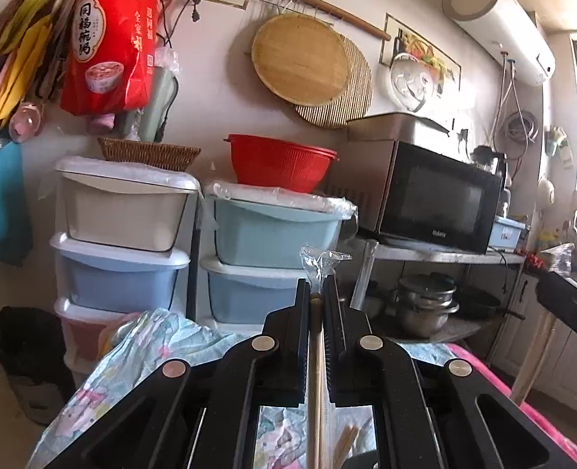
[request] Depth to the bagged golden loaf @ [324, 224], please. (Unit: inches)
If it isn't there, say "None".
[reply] None
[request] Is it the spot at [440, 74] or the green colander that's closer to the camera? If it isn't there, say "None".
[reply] None
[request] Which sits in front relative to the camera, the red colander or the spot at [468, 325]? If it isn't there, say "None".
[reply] the red colander
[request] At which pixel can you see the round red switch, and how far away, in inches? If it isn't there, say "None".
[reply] None
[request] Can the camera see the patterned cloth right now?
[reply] yep
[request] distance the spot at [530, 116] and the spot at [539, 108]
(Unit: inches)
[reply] 5.2 inches
